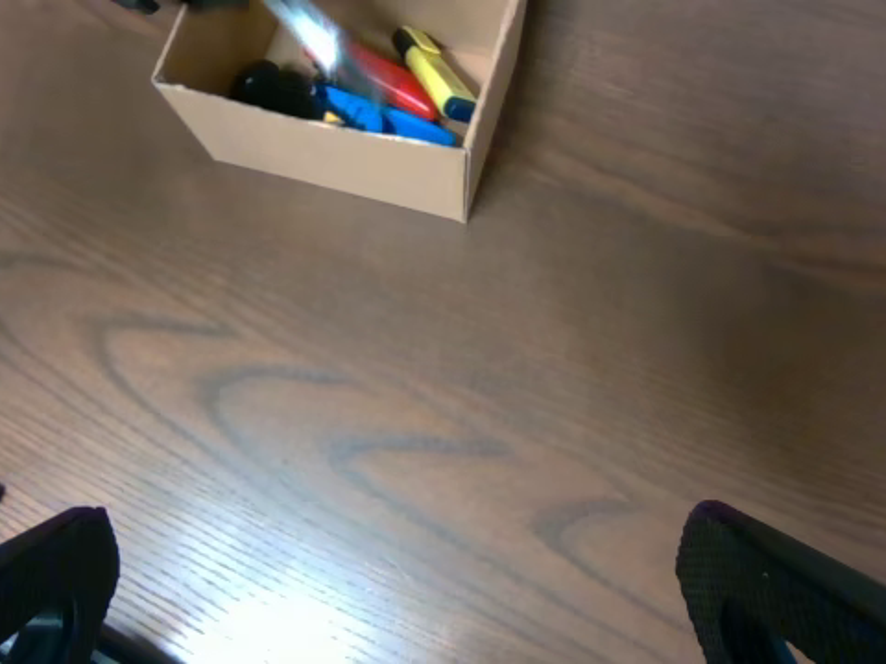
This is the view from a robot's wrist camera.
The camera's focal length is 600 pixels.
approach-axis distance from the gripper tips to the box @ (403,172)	295 millimetres.
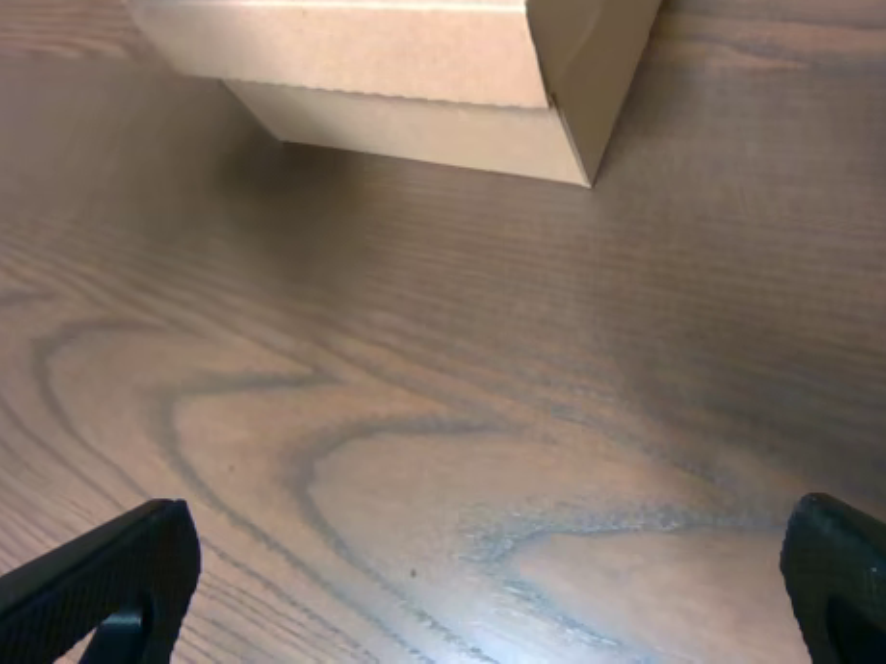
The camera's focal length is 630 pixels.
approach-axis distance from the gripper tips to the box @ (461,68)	158 millimetres.
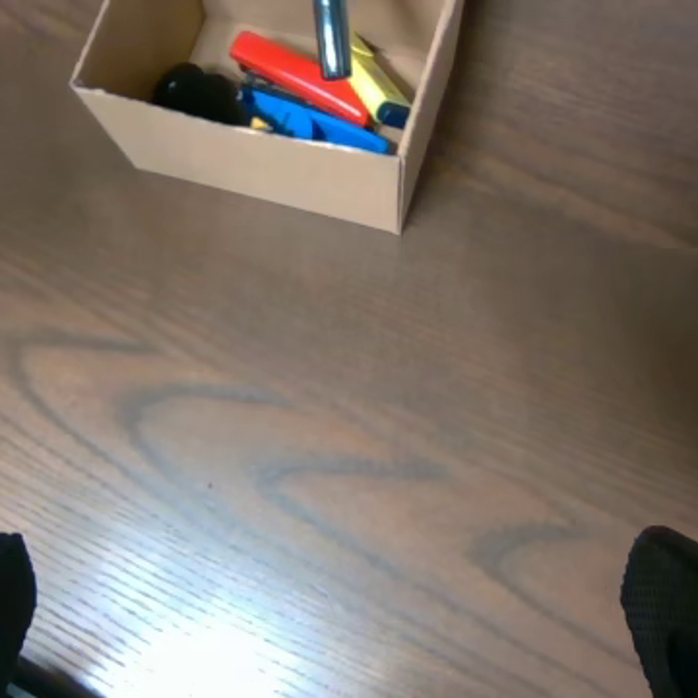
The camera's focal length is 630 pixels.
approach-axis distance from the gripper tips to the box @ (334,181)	295 millimetres.
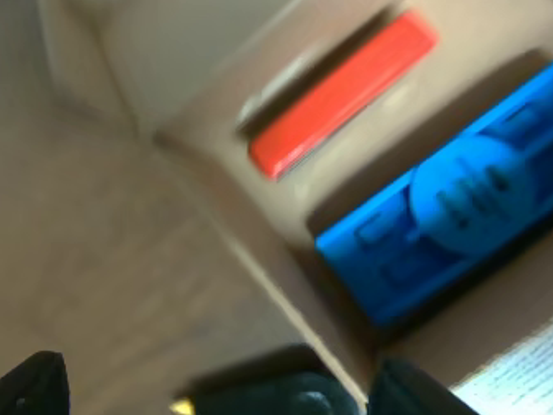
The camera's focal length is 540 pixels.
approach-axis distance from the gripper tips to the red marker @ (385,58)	173 millimetres.
